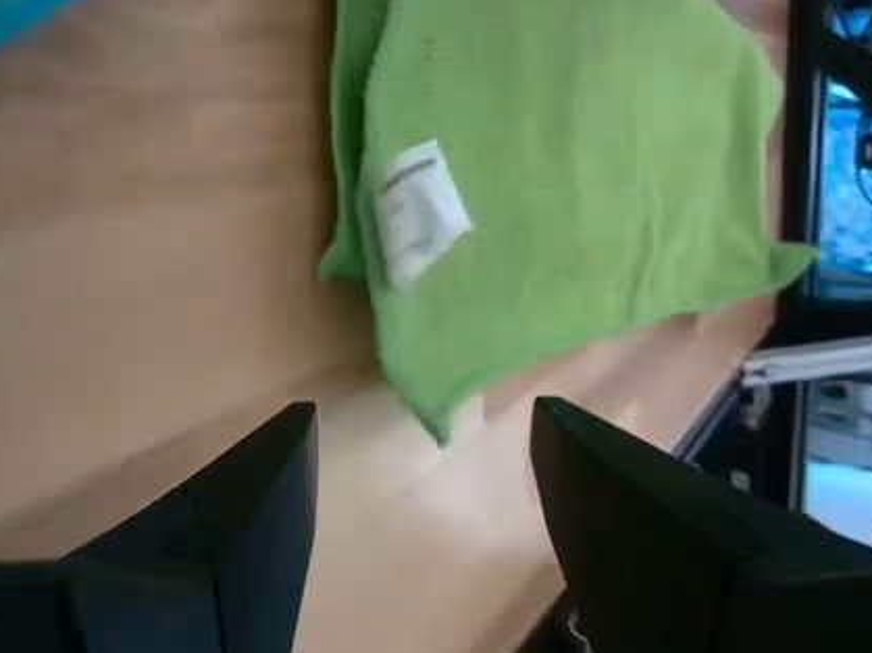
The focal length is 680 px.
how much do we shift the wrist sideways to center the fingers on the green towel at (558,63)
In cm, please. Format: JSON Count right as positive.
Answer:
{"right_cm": 5.7}
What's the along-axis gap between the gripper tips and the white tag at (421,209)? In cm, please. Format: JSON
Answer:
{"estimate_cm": 5.7}
